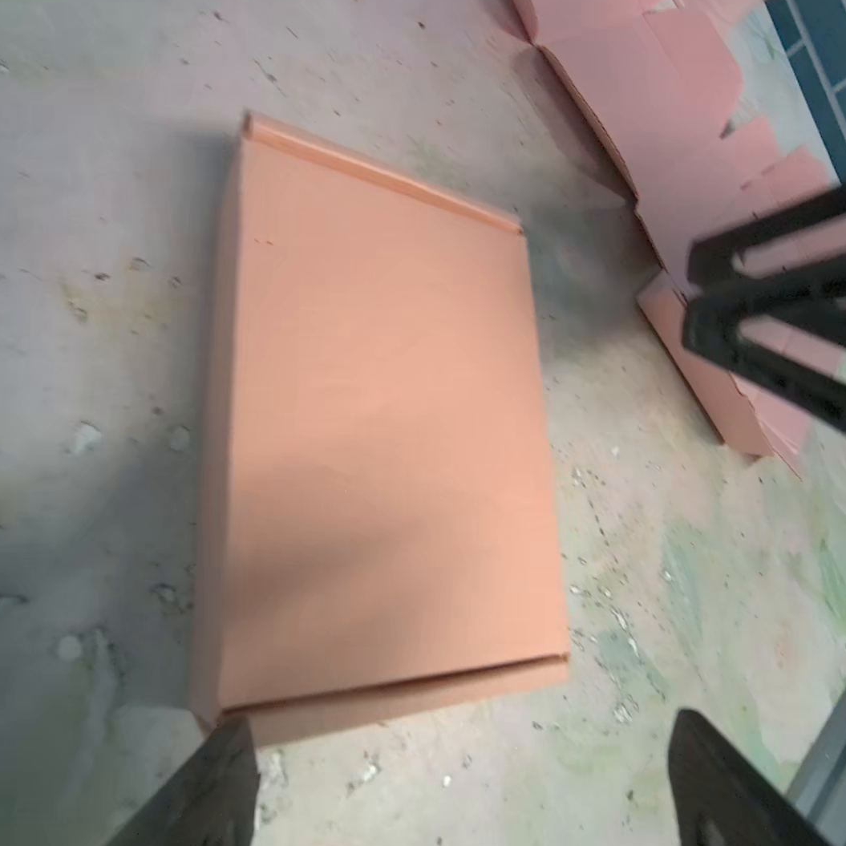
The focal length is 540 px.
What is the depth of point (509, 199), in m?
0.271
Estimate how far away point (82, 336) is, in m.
0.156
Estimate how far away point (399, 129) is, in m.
0.242
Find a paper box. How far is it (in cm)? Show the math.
Location: (379, 583)
Opposite edges: (378, 719), (397, 173)
Size in the image = √((397 - 378)² + (719 - 173)²) = 546 px
Actual size ≈ 15.1 cm
Distance = focal length × actual size / size in the image = 540 × 15.1 / 546 = 14.9 cm
